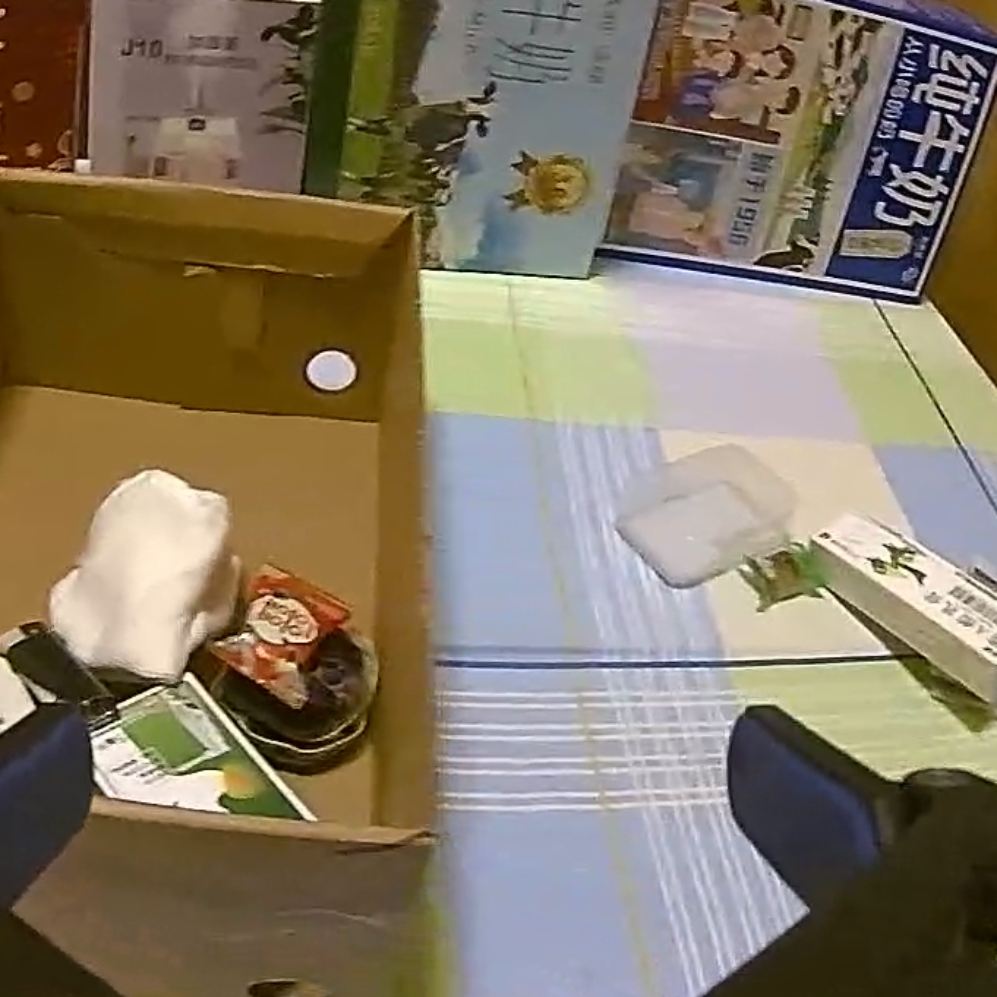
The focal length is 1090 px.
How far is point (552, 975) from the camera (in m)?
0.357
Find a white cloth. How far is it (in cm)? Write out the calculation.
Location: (151, 584)
Endpoints: (105, 666), (205, 491)
Size in pixels = sqrt((205 - 105)^2 + (666 - 491)^2) = 202 px
Actual size ≈ 8.0 cm
Distance = focal length * actual size / size in pixels = 1090 * 8.0 / 202 = 43.2 cm
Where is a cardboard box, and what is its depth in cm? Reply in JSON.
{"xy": [810, 114], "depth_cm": 70.9}
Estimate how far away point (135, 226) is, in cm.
50.7
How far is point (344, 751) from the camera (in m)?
0.413
